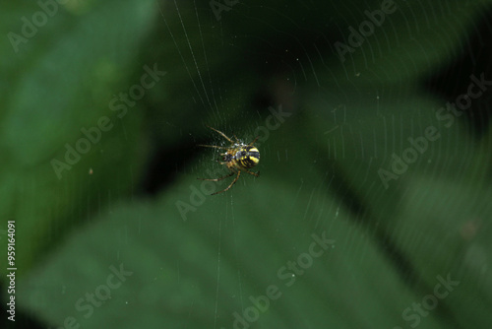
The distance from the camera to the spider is 5 inches.
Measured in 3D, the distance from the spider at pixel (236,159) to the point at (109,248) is 1 inch.
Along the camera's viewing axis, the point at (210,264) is 5 inches out.
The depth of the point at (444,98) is 5 inches.
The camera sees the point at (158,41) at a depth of 5 inches.
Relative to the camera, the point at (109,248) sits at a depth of 5 inches.
